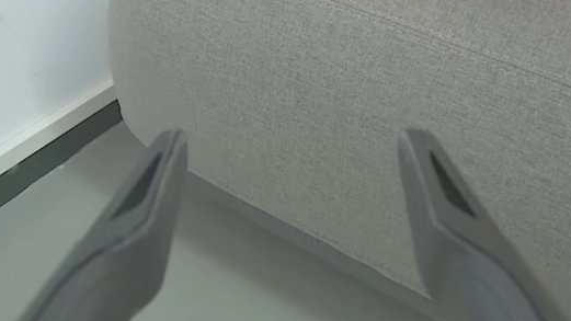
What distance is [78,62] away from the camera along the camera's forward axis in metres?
0.607

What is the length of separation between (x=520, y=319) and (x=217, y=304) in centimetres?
48.8

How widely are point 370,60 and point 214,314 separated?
30.7 cm

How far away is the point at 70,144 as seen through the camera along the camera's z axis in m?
0.644

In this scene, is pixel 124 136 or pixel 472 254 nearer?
pixel 472 254

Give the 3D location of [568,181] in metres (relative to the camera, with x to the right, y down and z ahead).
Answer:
(0.173, 0.013, 0.328)

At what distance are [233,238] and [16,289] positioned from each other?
0.217 metres

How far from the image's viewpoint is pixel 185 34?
41.8 centimetres

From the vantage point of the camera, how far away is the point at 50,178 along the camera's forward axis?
62.6cm

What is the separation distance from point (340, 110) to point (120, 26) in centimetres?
21.4

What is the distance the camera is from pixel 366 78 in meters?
0.363

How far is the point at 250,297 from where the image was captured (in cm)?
55.1

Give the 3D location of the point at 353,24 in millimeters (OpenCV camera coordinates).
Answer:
(47, -93, 359)

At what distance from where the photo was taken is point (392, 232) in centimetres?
42.0

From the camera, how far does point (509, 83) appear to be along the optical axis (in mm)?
328

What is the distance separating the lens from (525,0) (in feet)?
1.111

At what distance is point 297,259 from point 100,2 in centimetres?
36.1

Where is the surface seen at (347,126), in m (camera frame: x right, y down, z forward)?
(0.045, -0.024, 0.384)

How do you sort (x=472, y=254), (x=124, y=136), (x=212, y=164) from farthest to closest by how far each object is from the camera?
(x=124, y=136) → (x=212, y=164) → (x=472, y=254)

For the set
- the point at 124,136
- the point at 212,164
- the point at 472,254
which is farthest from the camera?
the point at 124,136

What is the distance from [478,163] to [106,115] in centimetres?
48.2
